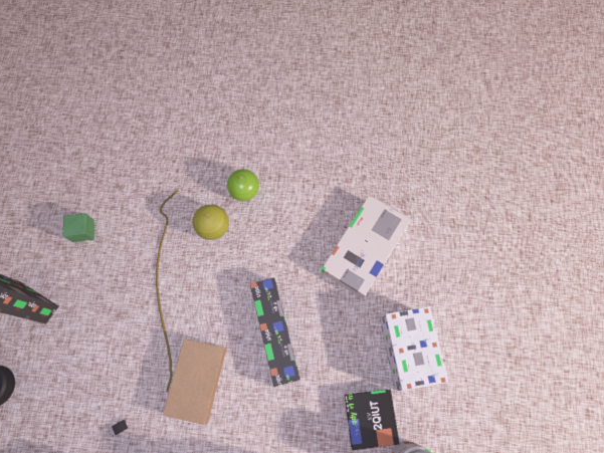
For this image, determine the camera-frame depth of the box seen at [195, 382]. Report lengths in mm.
832
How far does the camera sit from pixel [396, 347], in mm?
812
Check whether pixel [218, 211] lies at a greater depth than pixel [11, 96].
No.
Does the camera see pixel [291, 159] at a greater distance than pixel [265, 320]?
Yes.
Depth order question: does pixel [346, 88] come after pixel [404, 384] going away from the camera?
Yes.
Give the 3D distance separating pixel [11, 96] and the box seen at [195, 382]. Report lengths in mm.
728
